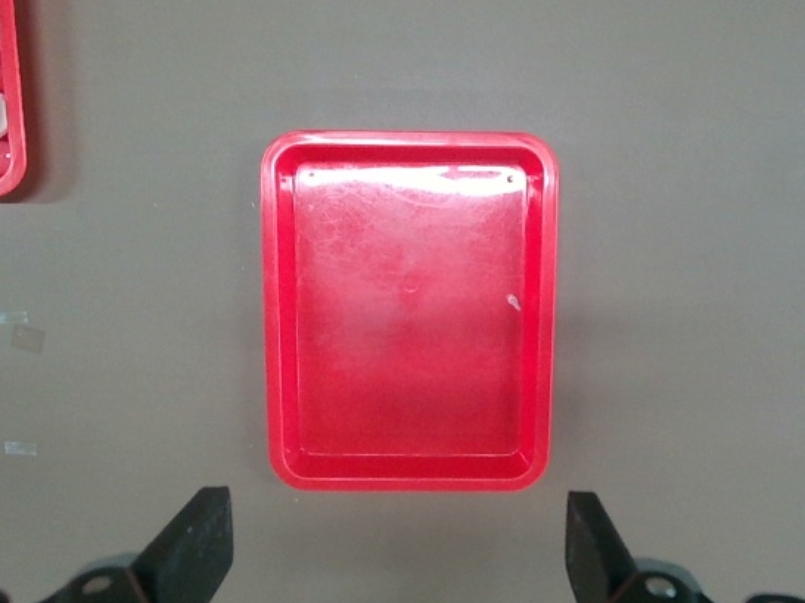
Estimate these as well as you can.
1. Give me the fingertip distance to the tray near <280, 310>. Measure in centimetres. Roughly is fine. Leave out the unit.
39
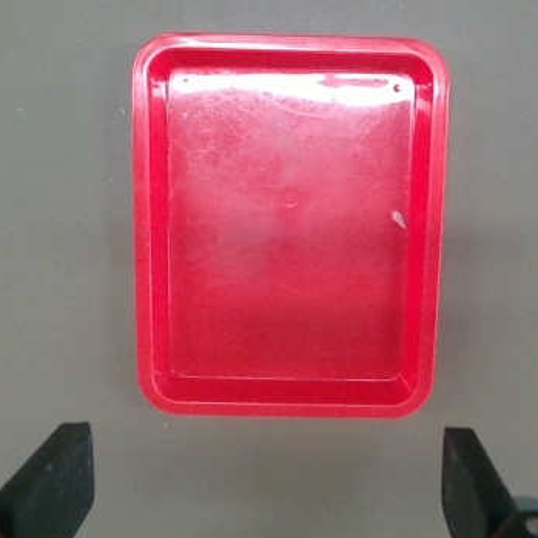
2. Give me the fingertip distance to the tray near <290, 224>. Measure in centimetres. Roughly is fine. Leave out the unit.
38
